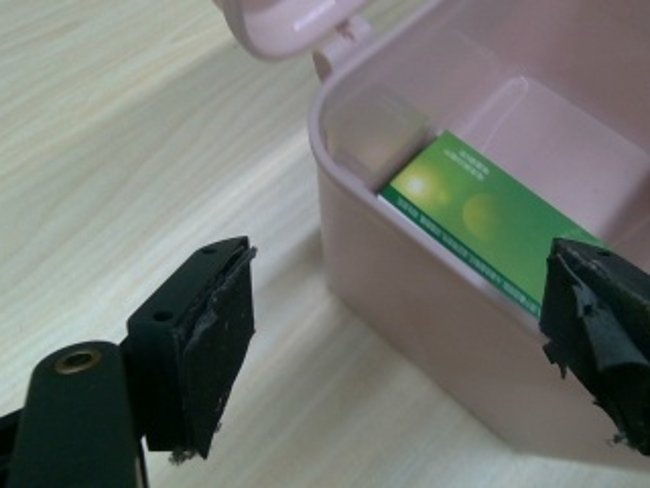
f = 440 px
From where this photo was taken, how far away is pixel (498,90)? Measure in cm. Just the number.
29.1
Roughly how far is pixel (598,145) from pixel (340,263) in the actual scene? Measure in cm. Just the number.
20.6
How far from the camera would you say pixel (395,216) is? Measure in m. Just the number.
0.128
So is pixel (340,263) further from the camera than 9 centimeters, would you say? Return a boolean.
True
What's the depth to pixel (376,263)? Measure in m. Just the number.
0.161
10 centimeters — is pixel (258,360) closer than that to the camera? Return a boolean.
False
